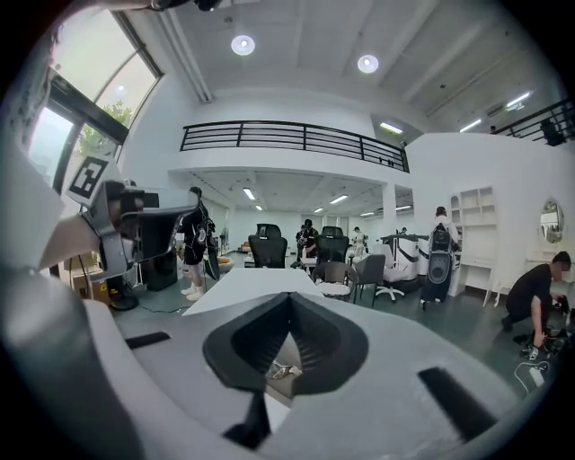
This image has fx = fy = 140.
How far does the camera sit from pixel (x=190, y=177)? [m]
3.3
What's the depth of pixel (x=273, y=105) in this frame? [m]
2.8
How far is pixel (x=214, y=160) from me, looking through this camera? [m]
2.5
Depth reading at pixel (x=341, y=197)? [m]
4.2
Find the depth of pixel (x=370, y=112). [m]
3.0
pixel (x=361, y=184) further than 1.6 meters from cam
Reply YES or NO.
YES
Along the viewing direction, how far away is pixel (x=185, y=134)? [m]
2.5
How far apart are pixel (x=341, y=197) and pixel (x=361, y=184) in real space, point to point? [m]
0.8
